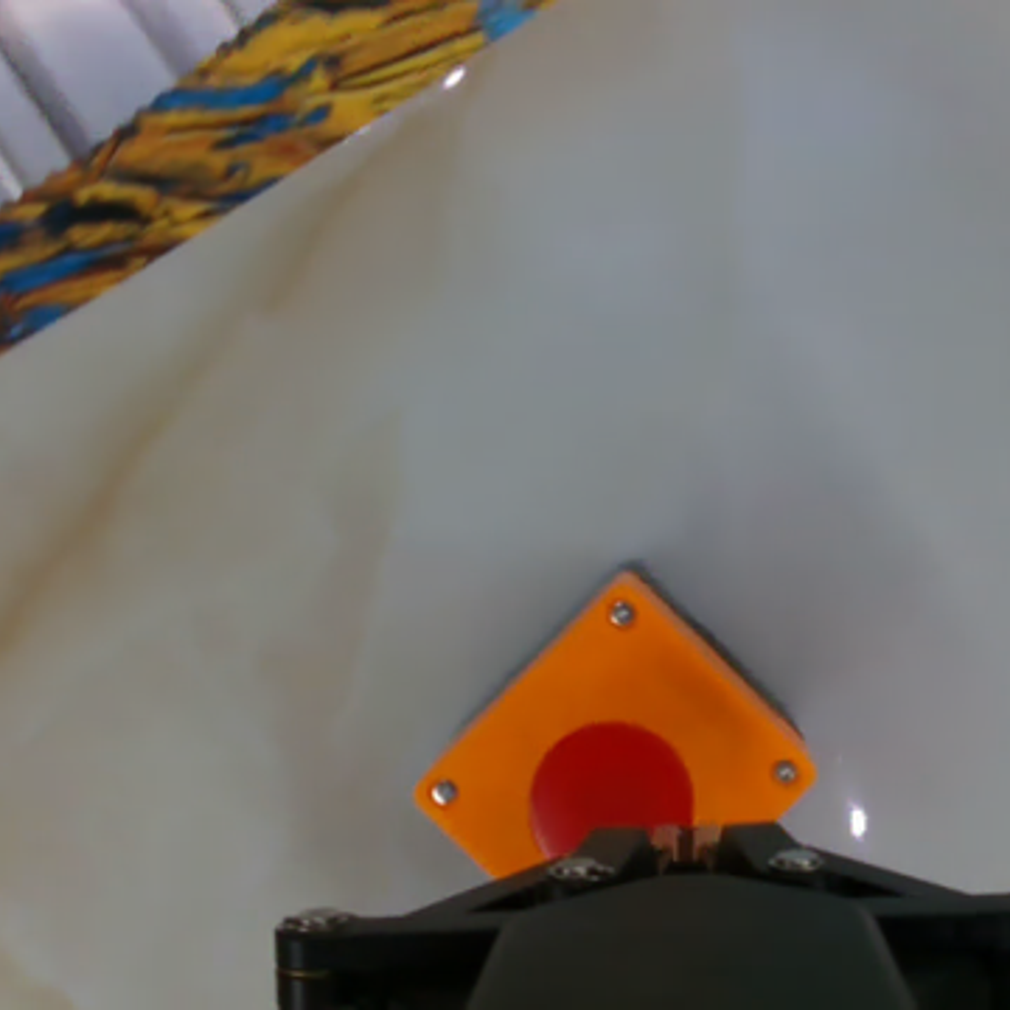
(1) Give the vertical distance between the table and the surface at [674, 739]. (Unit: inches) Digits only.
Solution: 2.7
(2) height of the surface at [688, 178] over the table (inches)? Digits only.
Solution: 0.0
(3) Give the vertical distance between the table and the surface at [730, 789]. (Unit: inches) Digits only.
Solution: 2.6
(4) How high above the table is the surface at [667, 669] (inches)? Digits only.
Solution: 2.6
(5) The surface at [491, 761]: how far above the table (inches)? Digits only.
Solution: 2.6
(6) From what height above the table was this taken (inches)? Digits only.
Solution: 15.3
